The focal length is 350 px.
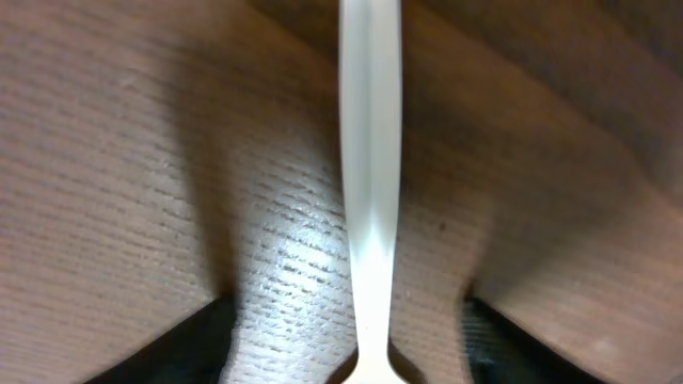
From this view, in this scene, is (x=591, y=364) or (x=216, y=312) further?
(x=591, y=364)

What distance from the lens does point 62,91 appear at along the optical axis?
0.07m

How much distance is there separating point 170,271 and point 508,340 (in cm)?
8.0

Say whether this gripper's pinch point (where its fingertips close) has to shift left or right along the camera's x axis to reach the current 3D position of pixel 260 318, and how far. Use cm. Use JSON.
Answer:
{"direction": "left", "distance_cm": 2.3}

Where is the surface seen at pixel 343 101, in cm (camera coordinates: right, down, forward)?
(0.0, -1.8, 6.9)

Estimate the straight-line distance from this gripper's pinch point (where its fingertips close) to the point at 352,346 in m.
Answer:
0.01

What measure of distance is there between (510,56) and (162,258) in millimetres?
91

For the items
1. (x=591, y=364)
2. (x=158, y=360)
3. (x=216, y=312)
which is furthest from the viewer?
(x=591, y=364)

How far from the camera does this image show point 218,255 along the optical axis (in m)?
0.09

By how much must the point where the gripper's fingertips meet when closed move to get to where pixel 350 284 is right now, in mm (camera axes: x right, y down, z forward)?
(3, -9, -3)

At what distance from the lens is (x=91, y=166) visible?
2.96 inches

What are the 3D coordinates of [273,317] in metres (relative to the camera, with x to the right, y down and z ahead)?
(-0.020, 0.035, 0.097)

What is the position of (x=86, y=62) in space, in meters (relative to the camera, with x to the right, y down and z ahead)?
(-0.049, -0.025, 0.065)

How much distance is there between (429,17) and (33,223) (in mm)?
99

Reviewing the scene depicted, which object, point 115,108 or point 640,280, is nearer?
point 115,108

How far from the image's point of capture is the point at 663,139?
0.07 meters

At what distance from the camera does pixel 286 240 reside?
3.34 inches

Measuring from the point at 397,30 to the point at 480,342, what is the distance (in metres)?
0.07

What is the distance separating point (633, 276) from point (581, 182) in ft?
0.12

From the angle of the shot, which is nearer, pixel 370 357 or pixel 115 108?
pixel 115 108

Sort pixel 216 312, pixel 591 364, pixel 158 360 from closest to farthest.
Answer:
pixel 158 360
pixel 216 312
pixel 591 364

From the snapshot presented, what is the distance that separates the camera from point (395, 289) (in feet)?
0.30

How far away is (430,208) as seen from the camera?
0.267ft

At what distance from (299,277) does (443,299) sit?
0.04 m

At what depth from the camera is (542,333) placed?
0.10m

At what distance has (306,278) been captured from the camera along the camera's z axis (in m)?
0.09

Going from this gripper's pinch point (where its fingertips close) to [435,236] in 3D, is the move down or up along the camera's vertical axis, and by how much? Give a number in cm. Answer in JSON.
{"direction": "up", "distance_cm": 2.3}
